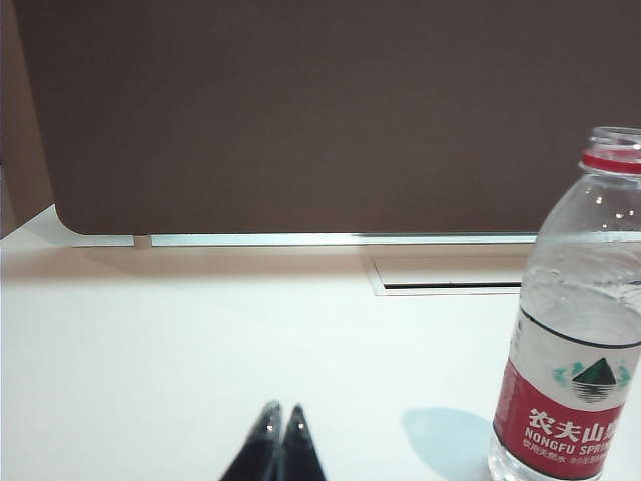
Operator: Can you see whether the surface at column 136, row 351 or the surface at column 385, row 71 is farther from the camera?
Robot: The surface at column 385, row 71.
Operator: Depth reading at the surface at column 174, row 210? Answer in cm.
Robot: 62.5 centimeters.
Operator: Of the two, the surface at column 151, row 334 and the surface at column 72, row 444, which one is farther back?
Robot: The surface at column 151, row 334.
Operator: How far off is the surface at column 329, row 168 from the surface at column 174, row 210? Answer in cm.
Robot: 21.9 centimeters.
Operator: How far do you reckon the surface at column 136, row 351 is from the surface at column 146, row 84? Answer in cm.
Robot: 31.9 centimeters.
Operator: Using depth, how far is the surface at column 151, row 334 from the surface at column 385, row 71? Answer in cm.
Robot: 40.3 centimeters.
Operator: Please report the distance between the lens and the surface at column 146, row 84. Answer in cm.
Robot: 54.9 centimeters.
